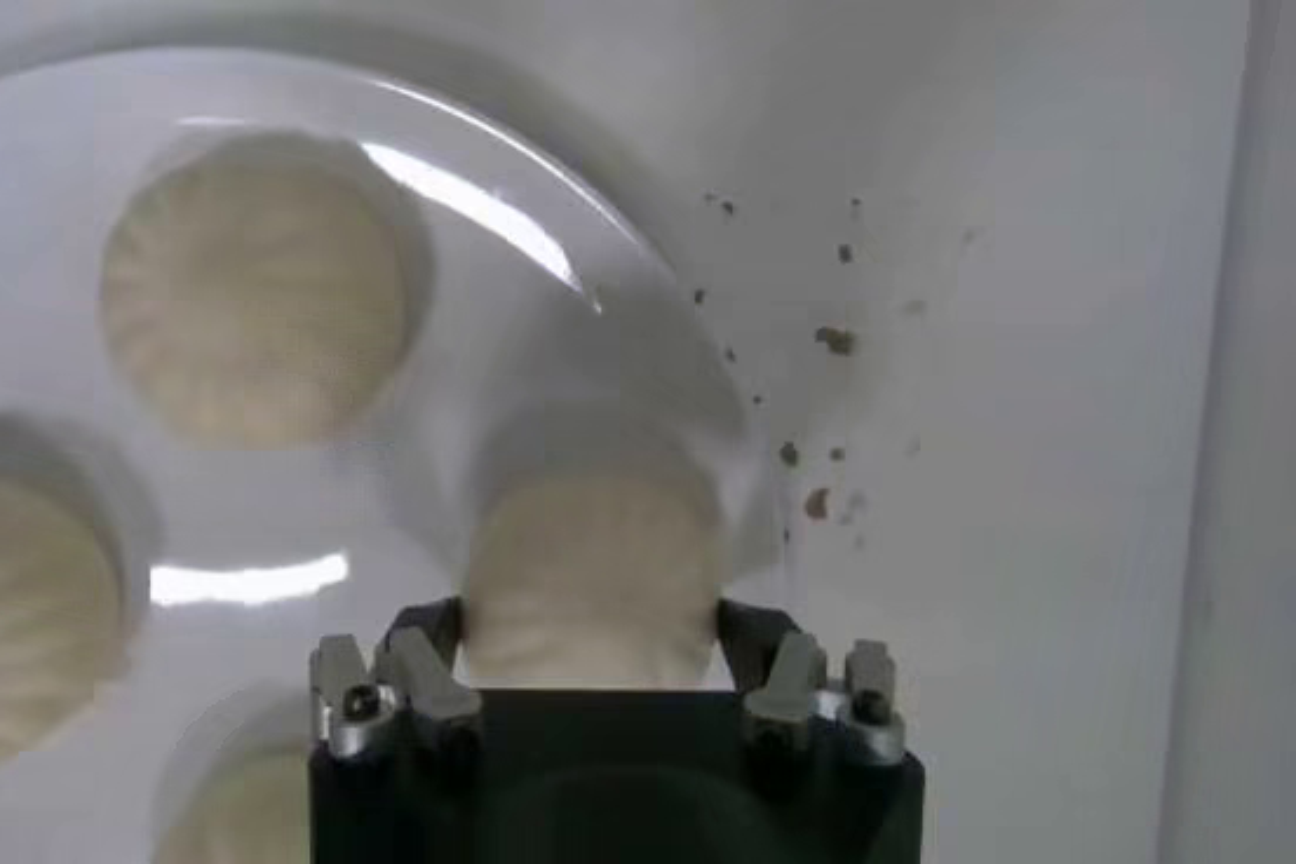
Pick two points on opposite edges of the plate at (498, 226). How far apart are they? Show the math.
True size ≈ 20.3 cm
Opposite edges: (289, 57), (289, 740)
Apparent size = 740 - 57 = 683 px
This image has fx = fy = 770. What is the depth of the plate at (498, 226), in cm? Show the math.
Distance = focal length · true size / apparent size = 770 · 20.3 / 683 = 22.9 cm
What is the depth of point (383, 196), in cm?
22.7
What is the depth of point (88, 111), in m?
0.206
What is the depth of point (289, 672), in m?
0.242
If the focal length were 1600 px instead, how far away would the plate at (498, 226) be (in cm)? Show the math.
Distance = focal length · true size / apparent size = 1600 · 20.3 / 683 = 47.6 cm
